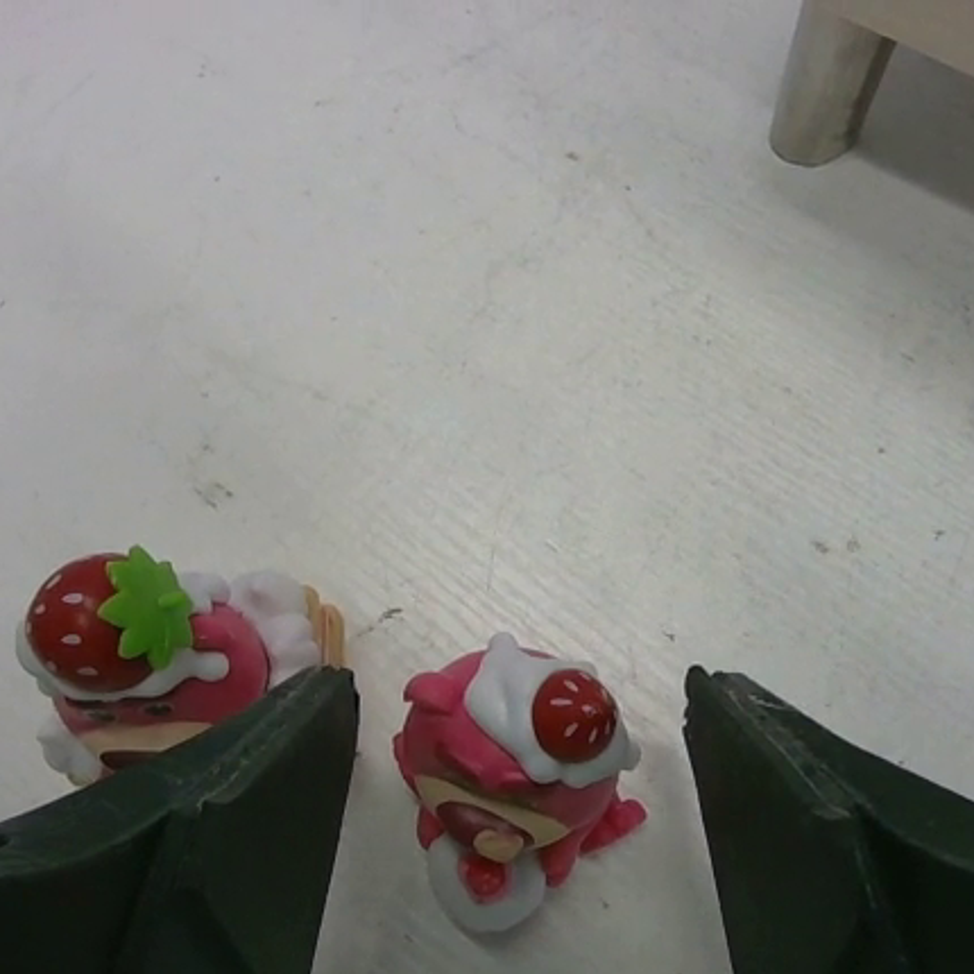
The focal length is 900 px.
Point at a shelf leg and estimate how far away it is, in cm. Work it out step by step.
Position in the image: (825, 80)
Endpoints: (781, 75), (871, 100)
Span in the image = √((871 − 781)² + (100 − 75)²) = 93 px
Actual span ≈ 2.3 cm
Depth = focal length × actual span ÷ span in the image = 900 × 2.3 ÷ 93 = 22.3 cm
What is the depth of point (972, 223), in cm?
22.7
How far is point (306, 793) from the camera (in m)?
0.118
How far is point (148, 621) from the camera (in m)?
0.130
